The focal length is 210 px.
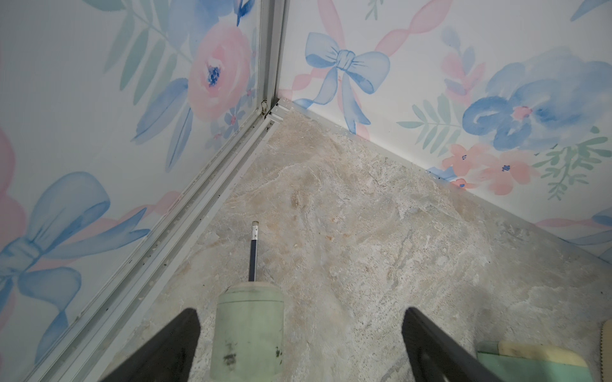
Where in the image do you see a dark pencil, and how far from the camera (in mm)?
[254,251], 205 mm

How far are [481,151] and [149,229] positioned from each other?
1.768ft

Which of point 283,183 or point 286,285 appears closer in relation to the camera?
point 286,285

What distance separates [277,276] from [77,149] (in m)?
0.217

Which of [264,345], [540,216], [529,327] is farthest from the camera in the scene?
[540,216]

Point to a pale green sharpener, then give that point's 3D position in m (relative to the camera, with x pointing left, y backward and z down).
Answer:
(248,331), at (0.039, -0.154, 0.093)

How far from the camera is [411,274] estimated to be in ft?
0.990

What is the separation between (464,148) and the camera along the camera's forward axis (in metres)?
0.378

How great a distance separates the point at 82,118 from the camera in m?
0.163

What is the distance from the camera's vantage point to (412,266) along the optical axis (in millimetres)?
308

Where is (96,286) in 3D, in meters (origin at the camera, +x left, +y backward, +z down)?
(0.238, -0.248, 0.101)

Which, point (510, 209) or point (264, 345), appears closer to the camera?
point (264, 345)

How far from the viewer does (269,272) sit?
0.862 feet

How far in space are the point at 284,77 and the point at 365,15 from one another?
17.0cm

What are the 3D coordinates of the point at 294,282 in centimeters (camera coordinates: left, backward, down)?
(0.9, -26.3, 10.2)

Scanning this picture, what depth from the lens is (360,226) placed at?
32.1cm

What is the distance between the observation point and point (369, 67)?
347 mm

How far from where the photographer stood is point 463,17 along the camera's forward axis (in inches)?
10.48

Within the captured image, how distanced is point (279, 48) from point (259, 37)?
0.123ft
